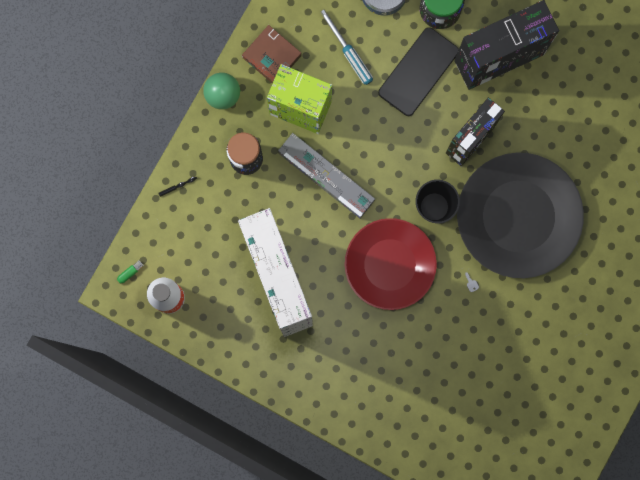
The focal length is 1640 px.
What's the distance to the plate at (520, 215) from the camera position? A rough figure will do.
Close to 3.0 m.
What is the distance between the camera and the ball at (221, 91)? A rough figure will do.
I'd estimate 2.9 m.
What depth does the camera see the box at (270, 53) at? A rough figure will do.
I'd estimate 3.0 m.
